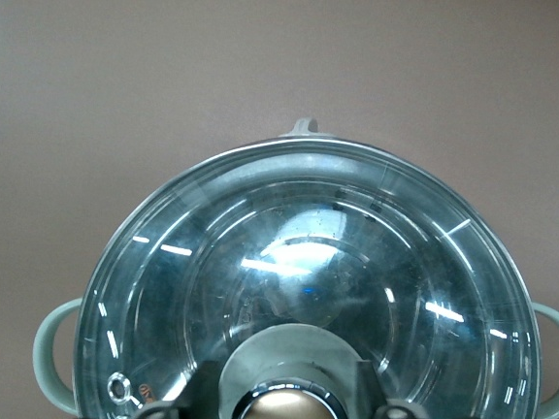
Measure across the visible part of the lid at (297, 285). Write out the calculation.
Real size ≈ 22.0 cm
Edge pixels: (93, 277), (527, 296)
Size in pixels = sqrt((527 - 93)^2 + (296 - 277)^2) = 434 px
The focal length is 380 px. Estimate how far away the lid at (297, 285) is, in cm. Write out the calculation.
Distance from the camera = focal length * real size / size in pixels = 380 * 22.0 / 434 = 19.3 cm
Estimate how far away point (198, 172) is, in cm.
18.7
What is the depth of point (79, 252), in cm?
33.4
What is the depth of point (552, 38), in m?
0.308
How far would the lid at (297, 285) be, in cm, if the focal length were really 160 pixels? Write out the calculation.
Distance from the camera = focal length * real size / size in pixels = 160 * 22.0 / 434 = 8.1 cm
